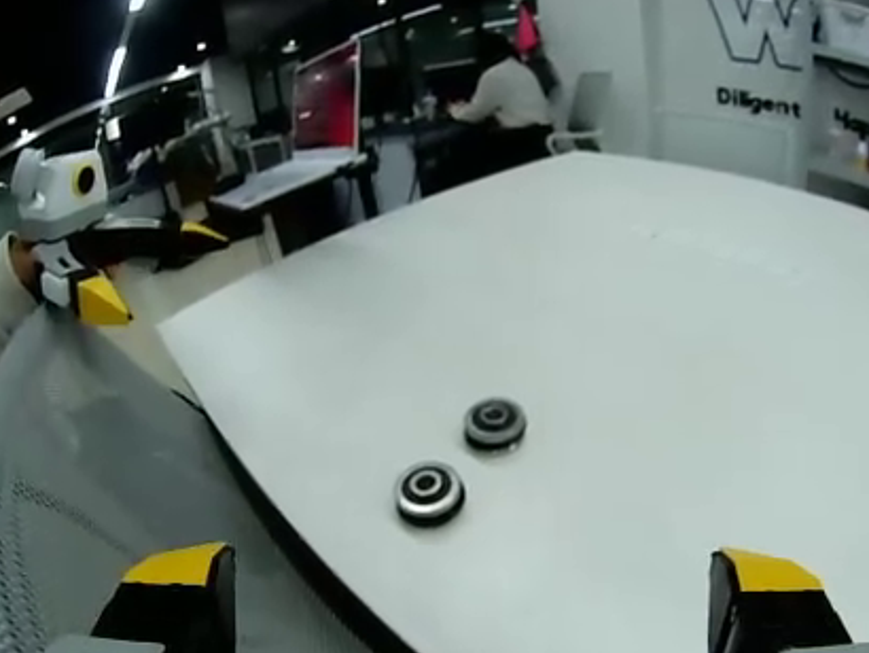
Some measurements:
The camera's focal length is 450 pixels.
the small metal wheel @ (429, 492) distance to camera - 26 cm
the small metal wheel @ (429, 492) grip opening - 4 cm
